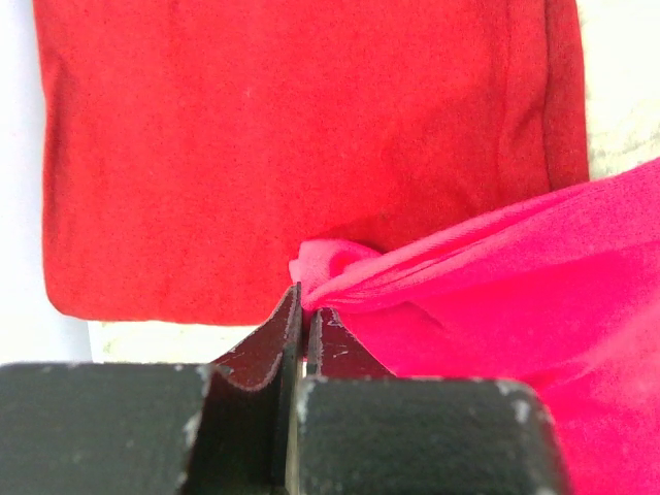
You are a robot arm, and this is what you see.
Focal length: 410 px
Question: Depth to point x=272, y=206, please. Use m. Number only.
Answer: 0.174

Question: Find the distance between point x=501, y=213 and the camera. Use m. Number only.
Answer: 0.131

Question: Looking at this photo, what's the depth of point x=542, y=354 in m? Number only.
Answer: 0.148

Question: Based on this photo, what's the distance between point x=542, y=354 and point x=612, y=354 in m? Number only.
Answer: 0.022

